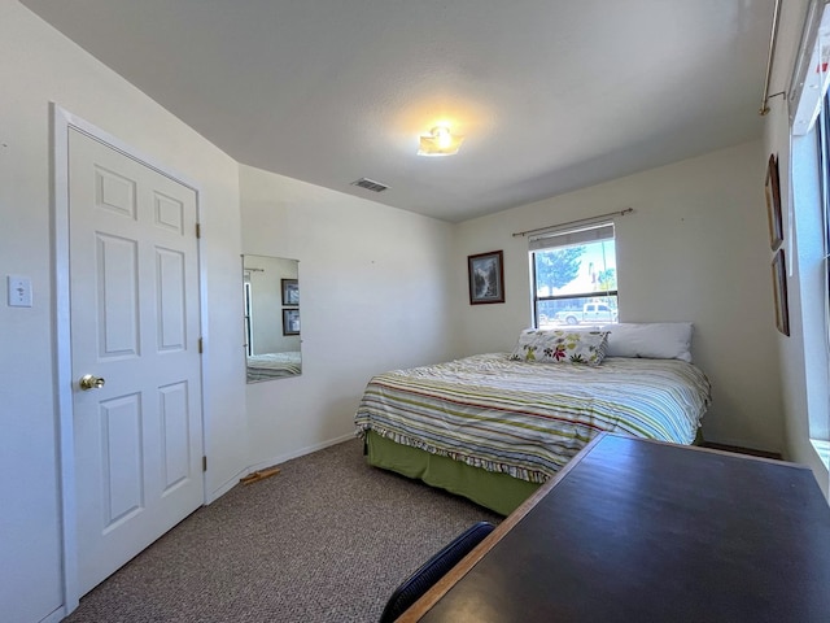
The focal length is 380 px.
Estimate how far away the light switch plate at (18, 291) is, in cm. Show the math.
Endpoints: (19, 276), (19, 307)
Physical size ~ 11.6 cm
Size in the image = 307 - 276 = 31 px
Depth = focal length * physical size / size in the image = 380 * 11.6 / 31 = 142.2 cm
